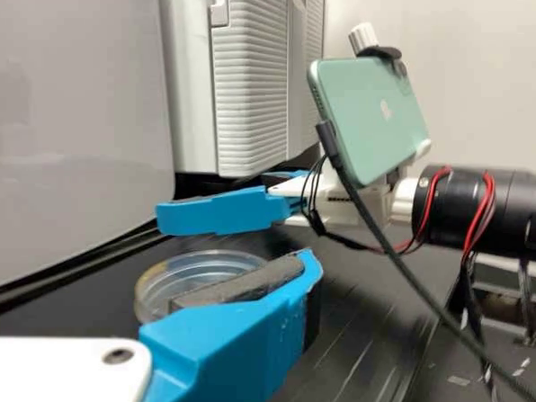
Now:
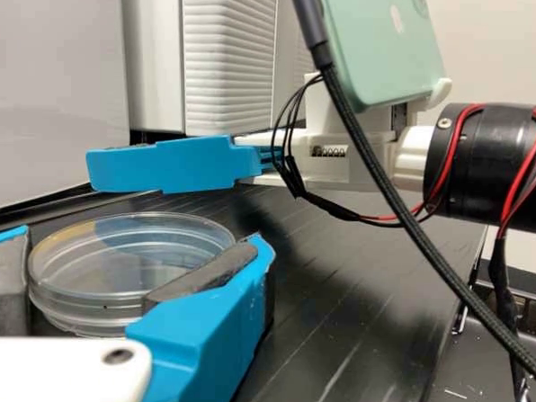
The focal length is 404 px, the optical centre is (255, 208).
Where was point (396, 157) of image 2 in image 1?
[391, 204]
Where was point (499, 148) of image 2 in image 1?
[461, 202]
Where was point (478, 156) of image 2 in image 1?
[448, 206]
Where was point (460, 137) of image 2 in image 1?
[434, 193]
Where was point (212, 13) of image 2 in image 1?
[239, 78]
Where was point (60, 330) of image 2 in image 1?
hidden
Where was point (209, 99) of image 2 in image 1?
[238, 147]
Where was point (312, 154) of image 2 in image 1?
[329, 199]
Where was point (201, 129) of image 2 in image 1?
[233, 171]
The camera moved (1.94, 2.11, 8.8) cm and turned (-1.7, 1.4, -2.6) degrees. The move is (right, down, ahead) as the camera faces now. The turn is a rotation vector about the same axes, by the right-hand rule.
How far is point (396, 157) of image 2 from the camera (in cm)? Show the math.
Same point in image 1: (391, 204)
Lens distortion: small
Corrected for the turn = (391, 204) rotated by (1.7, -1.4, 2.6) degrees = (380, 198)
Shift in y = 198 − 157 = 41 px
Pixels from centre = 198 − 208 = -10 px
Depth = (focal length × move down − pixels from centre × move ahead) ÷ shift = (404 × 2.11 − (-10) × 8.8) ÷ 41 = (852.44 − (-88)) ÷ 41 = 940.44 ÷ 41 = 22.9 cm
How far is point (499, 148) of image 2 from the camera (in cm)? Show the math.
Same point in image 1: (461, 202)
Lens distortion: small
Corrected for the turn = (461, 202) rotated by (1.7, -1.4, 2.6) degrees = (449, 199)
Shift in y = 199 − 148 = 51 px
Pixels from centre = 199 − 208 = -9 px
Depth = (focal length × move down − pixels from centre × move ahead) ÷ shift = (404 × 2.11 − (-9) × 8.8) ÷ 51 = (852.44 − (-79.2)) ÷ 51 = 931.64 ÷ 51 = 18.3 cm
